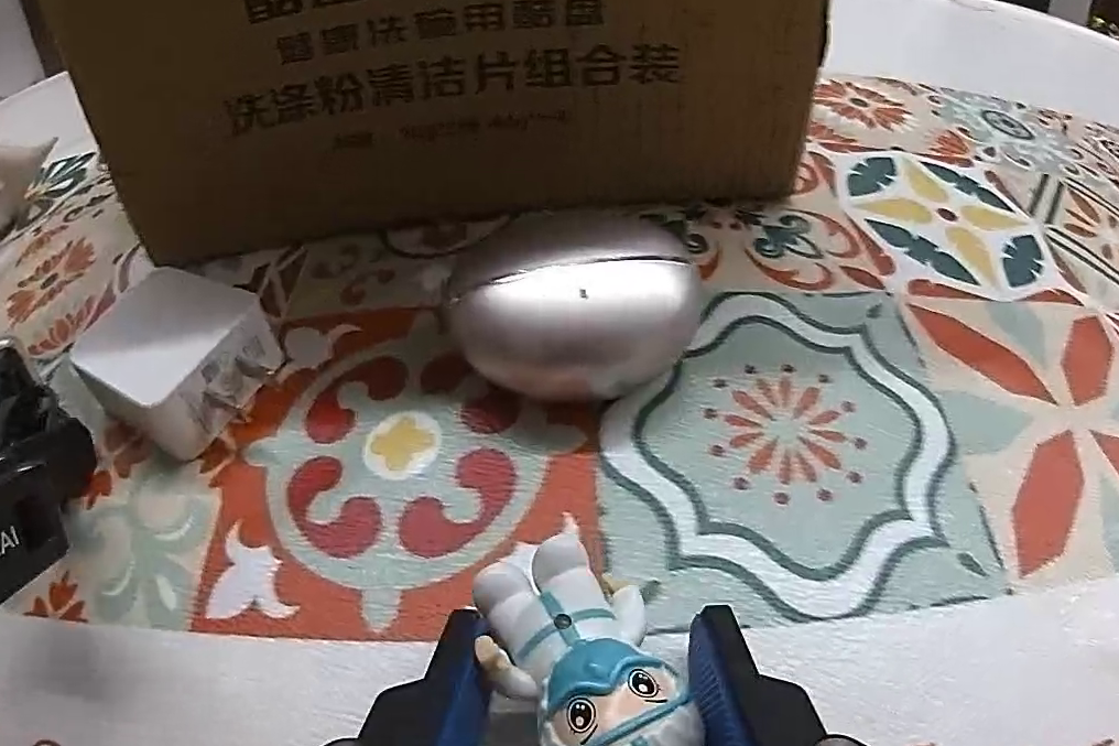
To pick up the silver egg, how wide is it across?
60mm

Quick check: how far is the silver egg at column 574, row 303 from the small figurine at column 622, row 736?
91mm

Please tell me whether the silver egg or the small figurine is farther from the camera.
the silver egg

